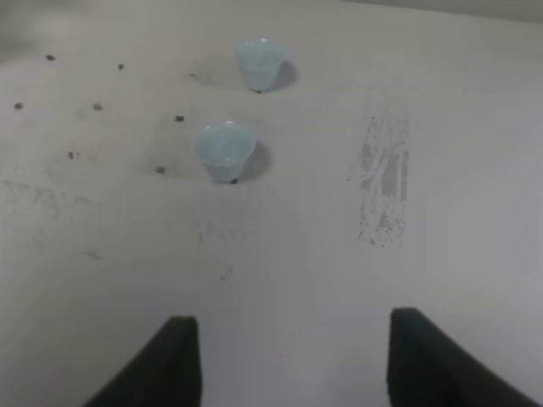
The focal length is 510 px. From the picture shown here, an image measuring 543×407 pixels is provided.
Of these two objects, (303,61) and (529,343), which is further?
(303,61)

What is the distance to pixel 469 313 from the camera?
0.323 metres

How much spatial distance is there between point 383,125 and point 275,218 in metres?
0.142

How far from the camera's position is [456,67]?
50.1 cm

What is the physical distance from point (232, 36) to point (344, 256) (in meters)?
0.296

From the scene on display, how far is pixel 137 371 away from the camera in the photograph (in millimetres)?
91

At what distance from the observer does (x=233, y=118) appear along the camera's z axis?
449 mm

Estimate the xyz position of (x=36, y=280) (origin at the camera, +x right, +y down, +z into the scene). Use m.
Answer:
(-0.153, 0.048, 0.339)

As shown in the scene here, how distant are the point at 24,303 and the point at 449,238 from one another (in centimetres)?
28.7

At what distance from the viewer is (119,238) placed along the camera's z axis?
1.184 ft

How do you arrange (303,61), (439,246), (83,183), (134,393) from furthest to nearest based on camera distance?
(303,61) > (83,183) > (439,246) > (134,393)

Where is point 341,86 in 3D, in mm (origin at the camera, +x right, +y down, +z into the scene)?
(67, -113, 481)

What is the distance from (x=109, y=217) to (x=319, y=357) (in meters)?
0.181

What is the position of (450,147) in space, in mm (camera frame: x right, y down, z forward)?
(149, -49, 425)

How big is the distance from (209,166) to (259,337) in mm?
135

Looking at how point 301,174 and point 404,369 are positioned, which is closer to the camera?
point 404,369

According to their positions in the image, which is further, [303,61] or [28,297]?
[303,61]

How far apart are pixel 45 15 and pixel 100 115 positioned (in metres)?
0.193

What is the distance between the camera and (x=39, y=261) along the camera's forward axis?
0.348m

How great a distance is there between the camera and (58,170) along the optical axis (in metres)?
0.406

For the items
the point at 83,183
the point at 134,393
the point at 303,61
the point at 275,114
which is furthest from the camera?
the point at 303,61

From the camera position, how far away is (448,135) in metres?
0.435

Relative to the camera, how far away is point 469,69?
50.0 cm
